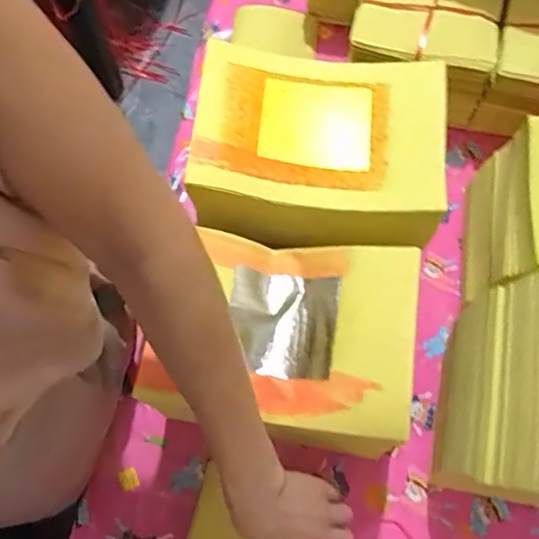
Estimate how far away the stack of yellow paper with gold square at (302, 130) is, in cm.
51.4
